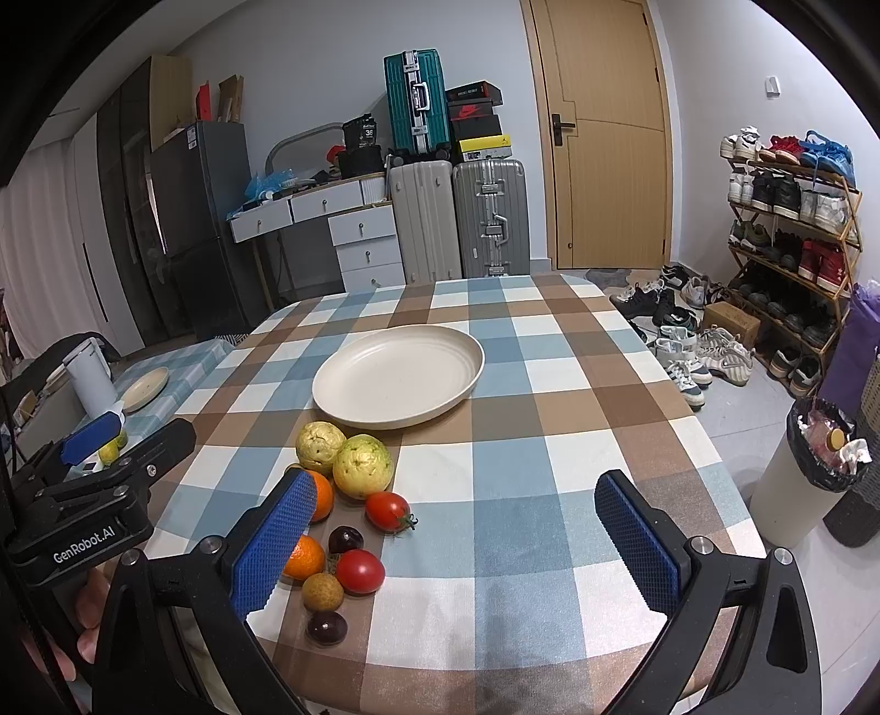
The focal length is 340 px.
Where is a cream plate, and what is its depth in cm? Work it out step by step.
Position in the image: (401, 375)
Endpoints: (313, 398), (484, 355)
Size in pixels = sqrt((484 - 313)**2 + (398 - 355)**2) = 176 px
Real size ~ 19.5 cm
Depth = focal length * real size / size in pixels = 340 * 19.5 / 176 = 37.7 cm
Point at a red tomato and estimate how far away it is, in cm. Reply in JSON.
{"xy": [358, 569], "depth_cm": 17.8}
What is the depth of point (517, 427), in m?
0.31
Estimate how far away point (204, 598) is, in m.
0.04
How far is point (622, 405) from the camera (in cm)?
31.9
